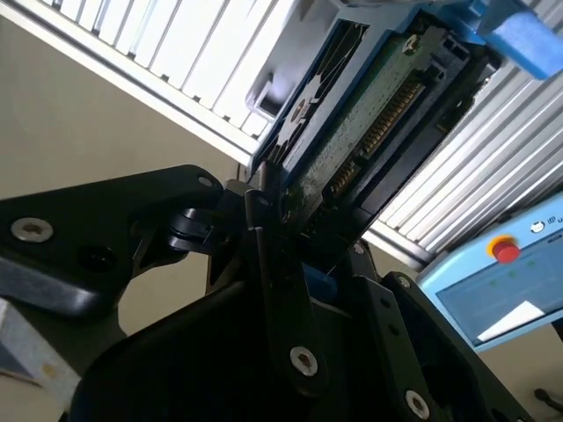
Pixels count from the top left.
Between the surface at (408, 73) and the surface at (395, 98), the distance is 0.007 meters.
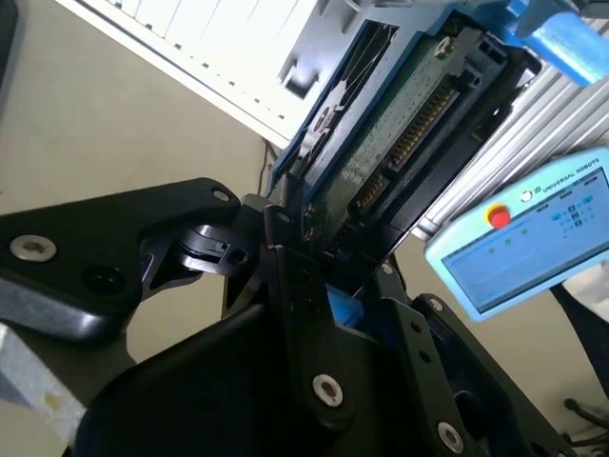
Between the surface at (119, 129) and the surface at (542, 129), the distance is 1.332 meters.
